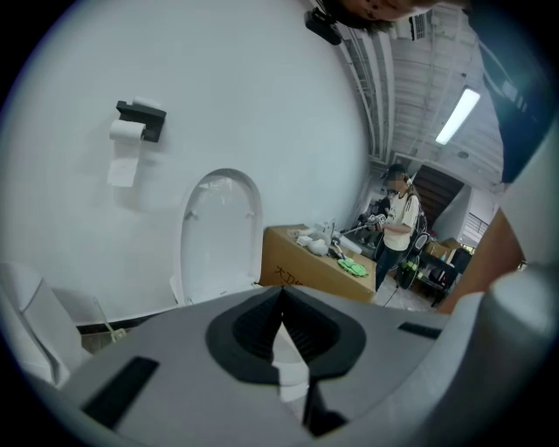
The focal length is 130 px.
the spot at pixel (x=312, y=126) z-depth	87.8 cm
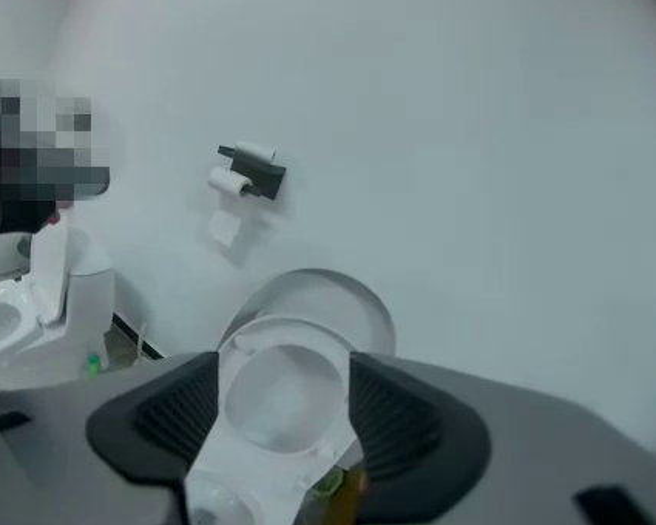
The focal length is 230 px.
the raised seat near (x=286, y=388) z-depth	51.0 cm
